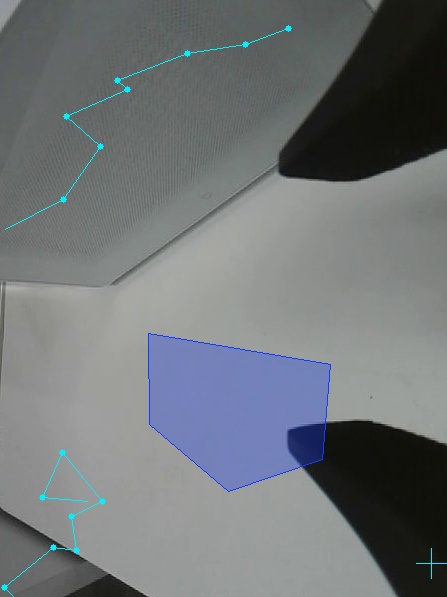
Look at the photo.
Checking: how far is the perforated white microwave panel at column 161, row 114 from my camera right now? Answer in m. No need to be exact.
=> 0.31 metres.
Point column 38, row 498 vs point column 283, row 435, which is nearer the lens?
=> Point column 283, row 435.
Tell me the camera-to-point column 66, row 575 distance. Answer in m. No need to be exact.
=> 0.56 metres.
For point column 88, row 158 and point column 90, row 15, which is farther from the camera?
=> Point column 88, row 158.
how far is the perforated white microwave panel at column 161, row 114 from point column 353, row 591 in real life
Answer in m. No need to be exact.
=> 0.36 metres.
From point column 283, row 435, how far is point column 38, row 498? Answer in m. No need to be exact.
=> 0.38 metres.
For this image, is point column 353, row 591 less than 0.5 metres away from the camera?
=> Yes.
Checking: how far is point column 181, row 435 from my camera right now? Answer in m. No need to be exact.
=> 0.48 metres.
